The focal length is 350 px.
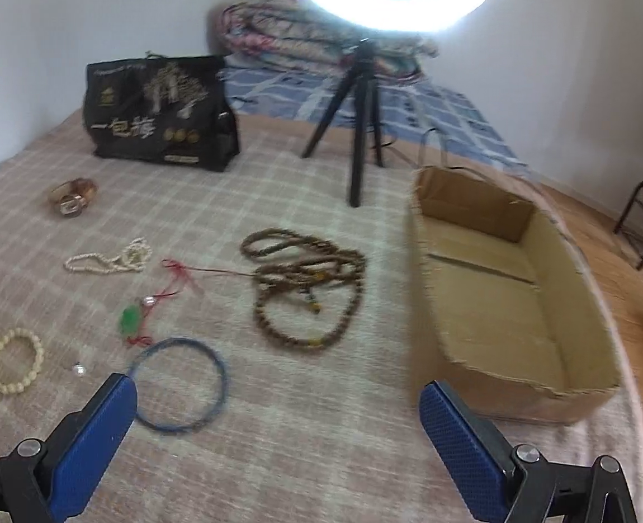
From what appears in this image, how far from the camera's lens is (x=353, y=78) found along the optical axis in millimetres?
375

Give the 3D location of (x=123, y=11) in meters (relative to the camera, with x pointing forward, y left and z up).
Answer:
(0.566, 0.447, 0.622)

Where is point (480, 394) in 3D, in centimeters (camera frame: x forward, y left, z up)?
(17.8, -9.6, -7.6)

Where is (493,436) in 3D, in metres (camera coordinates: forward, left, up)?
(0.075, -0.048, -0.045)

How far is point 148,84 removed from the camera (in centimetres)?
36.6

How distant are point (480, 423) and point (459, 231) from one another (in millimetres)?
329

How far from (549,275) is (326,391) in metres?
0.270

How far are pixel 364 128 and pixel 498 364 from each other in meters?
0.292

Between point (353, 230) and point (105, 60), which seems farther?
point (105, 60)

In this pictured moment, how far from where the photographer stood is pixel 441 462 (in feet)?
0.609

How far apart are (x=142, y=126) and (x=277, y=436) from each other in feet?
1.380

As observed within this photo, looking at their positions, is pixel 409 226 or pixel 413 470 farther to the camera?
pixel 409 226

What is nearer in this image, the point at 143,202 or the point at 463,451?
the point at 463,451

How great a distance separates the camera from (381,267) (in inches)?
12.56

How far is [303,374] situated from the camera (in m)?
0.224

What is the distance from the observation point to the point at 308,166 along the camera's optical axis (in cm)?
46.2

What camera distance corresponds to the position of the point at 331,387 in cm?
21.9

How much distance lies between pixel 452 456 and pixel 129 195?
0.402 metres

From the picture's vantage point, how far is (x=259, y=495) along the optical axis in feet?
0.517

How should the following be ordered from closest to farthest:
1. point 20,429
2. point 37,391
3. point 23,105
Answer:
point 20,429 < point 37,391 < point 23,105

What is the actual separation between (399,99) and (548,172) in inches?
45.94

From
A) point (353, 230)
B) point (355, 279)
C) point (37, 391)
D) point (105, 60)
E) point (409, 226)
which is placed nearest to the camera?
point (37, 391)

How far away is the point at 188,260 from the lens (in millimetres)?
289
